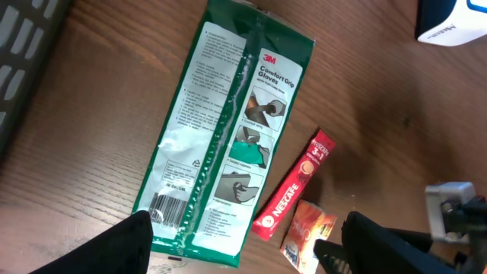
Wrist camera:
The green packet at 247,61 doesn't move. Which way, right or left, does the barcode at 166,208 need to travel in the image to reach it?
right
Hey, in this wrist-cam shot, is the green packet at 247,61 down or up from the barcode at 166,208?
up
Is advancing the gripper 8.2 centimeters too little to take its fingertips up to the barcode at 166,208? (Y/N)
Y
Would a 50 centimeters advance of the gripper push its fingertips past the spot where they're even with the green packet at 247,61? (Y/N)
Y
